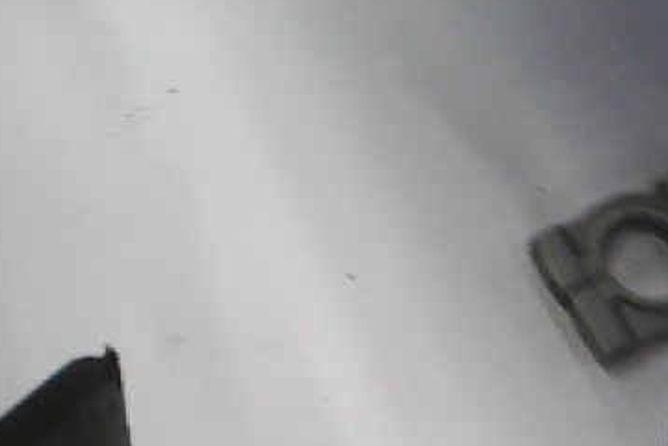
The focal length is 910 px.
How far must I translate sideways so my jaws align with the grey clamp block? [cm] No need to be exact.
6 cm to the right
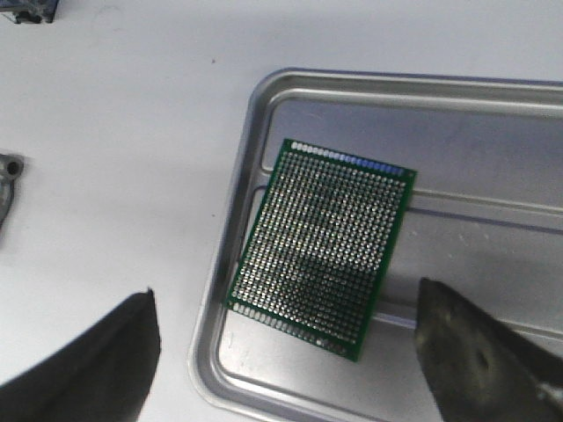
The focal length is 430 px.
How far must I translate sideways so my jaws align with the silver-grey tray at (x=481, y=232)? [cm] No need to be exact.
7 cm to the right
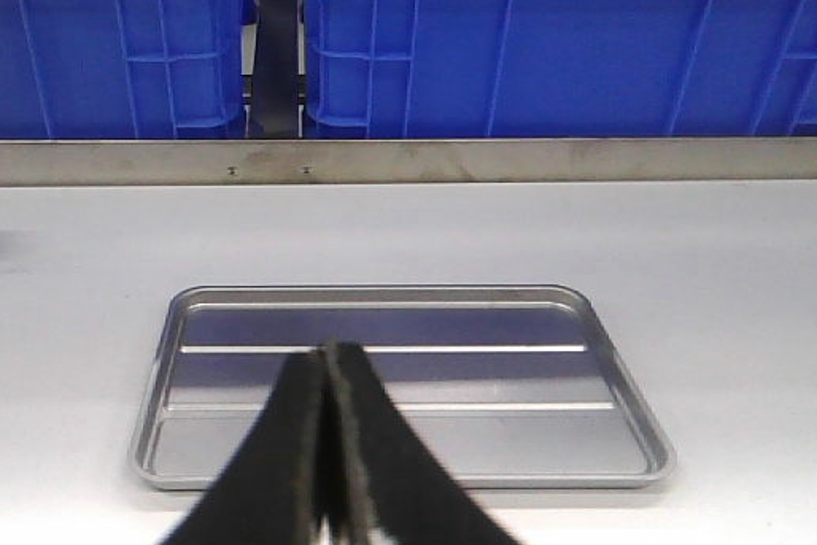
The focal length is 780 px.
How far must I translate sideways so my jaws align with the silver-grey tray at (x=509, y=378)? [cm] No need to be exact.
9 cm to the right
